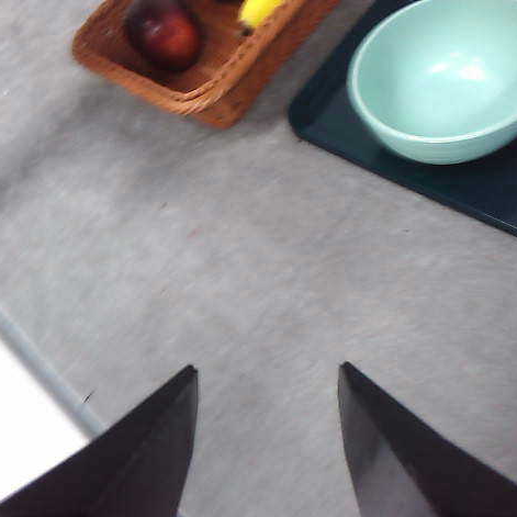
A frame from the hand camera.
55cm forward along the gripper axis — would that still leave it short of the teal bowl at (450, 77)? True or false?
false
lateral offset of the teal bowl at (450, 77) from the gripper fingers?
Should be 5.2in right.
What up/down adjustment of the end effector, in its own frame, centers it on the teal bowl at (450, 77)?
Shift 2.6in up.
